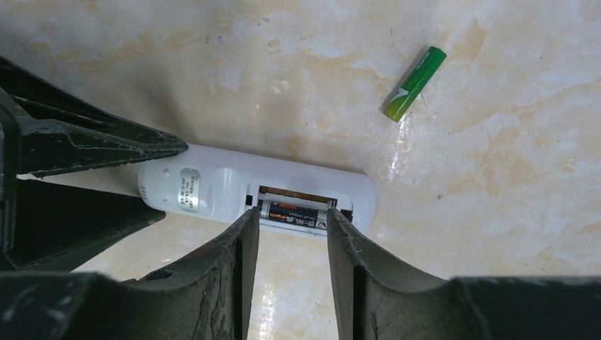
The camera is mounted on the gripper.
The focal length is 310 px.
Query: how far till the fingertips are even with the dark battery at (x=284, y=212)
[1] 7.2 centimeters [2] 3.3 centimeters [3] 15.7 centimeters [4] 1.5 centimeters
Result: 4
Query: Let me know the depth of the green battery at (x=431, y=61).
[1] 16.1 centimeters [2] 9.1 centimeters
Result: 1
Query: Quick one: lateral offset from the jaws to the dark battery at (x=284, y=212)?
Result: left: 0.5 centimeters
